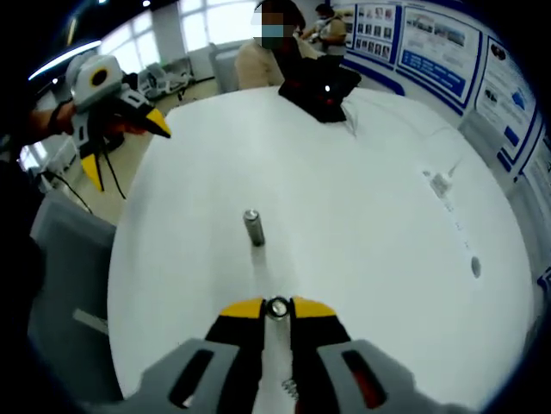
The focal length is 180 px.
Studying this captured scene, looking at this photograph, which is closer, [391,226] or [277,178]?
[391,226]

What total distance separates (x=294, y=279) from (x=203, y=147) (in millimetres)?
286

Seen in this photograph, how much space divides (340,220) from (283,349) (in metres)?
0.16

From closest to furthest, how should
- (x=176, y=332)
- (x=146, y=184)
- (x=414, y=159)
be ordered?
(x=176, y=332) < (x=146, y=184) < (x=414, y=159)

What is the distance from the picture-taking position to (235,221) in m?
0.22

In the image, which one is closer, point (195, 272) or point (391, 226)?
point (195, 272)

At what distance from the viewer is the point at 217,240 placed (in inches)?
8.15

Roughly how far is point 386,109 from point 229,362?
660 millimetres

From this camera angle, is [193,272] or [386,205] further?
[386,205]

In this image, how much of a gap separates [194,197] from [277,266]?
157 millimetres

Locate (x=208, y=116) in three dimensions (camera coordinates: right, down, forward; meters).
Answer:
(-0.178, -0.247, 0.391)

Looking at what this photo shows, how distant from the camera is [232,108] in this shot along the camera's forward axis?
410 millimetres

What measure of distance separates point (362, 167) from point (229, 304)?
277mm

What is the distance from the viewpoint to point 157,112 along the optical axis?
0.545 ft

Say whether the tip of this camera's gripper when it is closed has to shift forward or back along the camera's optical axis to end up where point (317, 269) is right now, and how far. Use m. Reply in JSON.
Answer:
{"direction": "forward", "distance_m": 0.060}

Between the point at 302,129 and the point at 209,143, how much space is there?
0.613ft

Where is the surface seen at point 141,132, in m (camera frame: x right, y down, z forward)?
(-0.199, -0.118, 0.188)

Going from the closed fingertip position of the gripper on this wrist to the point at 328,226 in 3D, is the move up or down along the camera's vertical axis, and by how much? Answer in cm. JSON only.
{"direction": "up", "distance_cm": 4.6}

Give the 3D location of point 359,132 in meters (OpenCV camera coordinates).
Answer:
(0.174, -0.175, 0.334)

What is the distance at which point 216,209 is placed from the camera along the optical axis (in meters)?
0.23

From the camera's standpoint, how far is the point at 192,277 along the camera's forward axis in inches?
7.12

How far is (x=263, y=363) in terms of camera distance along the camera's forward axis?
5.16 inches

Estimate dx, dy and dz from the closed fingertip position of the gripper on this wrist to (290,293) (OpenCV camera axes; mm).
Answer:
(8, 20, 47)

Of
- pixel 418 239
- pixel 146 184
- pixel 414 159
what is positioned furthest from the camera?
pixel 414 159

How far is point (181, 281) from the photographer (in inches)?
6.98

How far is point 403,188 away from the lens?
247mm

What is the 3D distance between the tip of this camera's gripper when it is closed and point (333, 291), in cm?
7.3
